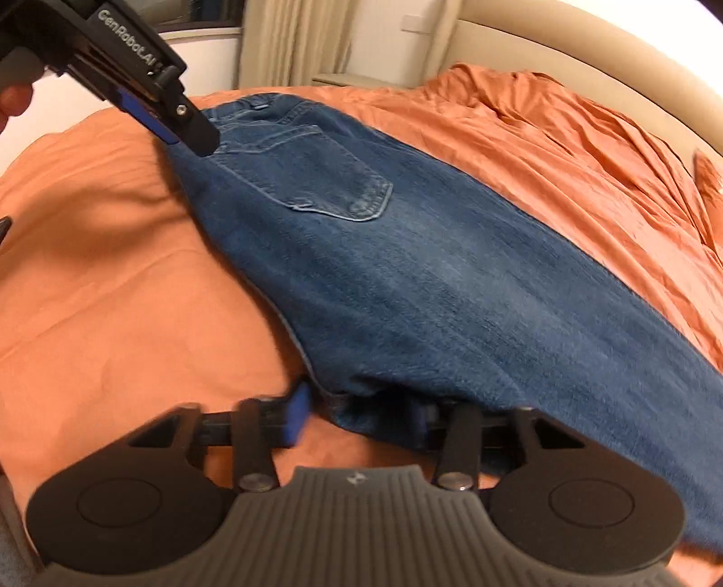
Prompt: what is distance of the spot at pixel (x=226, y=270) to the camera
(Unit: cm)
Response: 18.5 centimetres

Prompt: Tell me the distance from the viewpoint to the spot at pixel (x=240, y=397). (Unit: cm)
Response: 13.5 centimetres

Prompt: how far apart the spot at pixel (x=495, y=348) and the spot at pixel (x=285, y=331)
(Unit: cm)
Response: 10.6 centimetres

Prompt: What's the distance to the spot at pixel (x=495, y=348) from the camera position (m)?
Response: 0.163 metres

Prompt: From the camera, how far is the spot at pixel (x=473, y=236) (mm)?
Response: 242 millimetres

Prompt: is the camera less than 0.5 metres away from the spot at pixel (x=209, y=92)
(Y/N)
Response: N

